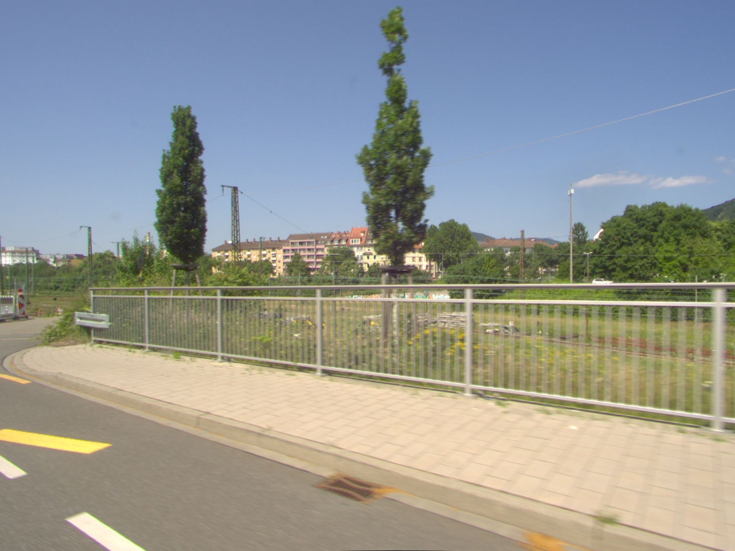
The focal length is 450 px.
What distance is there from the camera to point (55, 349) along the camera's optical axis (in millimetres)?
10275

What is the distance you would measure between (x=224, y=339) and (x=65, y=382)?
2.38 metres

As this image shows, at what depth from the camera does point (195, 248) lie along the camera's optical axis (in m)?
13.1

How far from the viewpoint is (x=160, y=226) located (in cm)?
1244

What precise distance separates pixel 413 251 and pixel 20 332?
13.0m

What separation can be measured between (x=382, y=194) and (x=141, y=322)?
20.1 ft

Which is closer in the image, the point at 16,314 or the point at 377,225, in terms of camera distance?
the point at 377,225

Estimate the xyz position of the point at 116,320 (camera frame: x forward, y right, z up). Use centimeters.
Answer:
(1075, -576, -100)

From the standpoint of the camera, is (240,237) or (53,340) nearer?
(53,340)

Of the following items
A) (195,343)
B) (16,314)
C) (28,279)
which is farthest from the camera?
(28,279)

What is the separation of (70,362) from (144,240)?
25.0m

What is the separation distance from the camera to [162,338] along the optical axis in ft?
31.6

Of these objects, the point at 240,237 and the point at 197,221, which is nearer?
the point at 197,221

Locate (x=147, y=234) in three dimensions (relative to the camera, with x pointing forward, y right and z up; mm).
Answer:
(33207, -15615, 2777)

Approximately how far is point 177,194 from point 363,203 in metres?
6.37

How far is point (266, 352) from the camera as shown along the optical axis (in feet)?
26.9

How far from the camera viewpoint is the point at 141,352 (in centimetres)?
953

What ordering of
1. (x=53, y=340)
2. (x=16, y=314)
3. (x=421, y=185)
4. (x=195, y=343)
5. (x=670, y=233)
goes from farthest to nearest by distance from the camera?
(x=670, y=233) > (x=16, y=314) > (x=53, y=340) > (x=195, y=343) > (x=421, y=185)

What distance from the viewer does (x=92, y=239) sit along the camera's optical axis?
76.7 m

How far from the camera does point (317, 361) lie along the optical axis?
7.03m

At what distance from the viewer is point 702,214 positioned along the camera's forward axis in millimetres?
72888

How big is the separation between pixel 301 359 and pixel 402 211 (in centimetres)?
311

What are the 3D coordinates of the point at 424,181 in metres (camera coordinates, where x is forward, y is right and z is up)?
(8.25, 1.05, 1.66)
